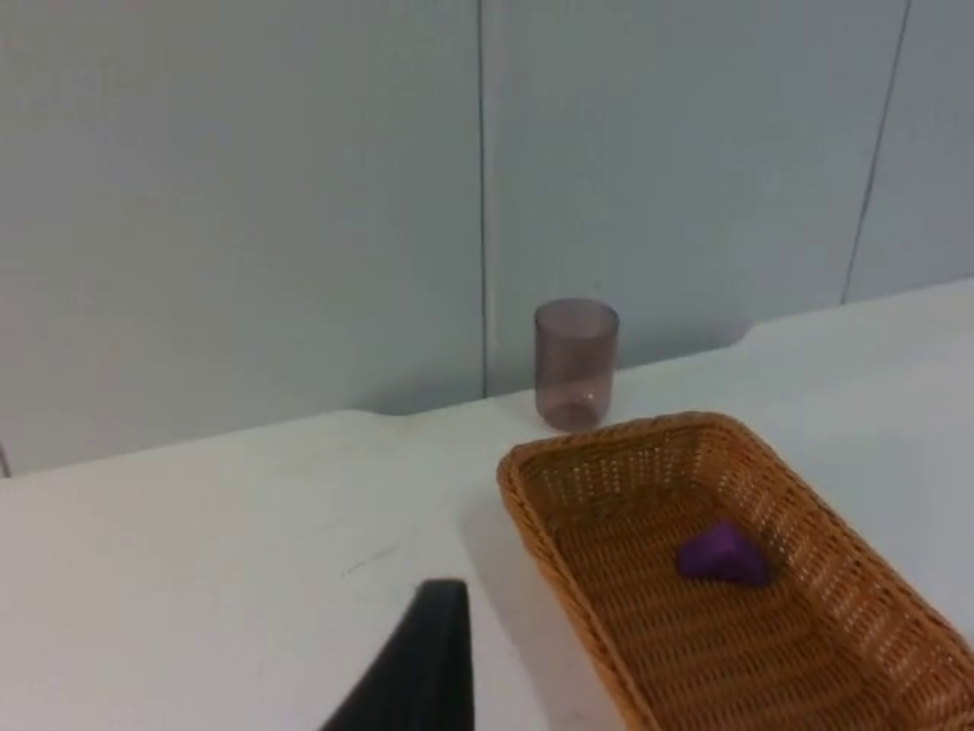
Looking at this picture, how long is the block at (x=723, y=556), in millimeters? 57 millimeters
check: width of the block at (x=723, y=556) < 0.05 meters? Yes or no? yes
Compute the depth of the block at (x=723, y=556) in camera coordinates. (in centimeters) 62 centimeters
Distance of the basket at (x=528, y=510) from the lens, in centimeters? 61 centimeters
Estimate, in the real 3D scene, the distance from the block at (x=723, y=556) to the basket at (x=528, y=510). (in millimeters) 133 millimeters
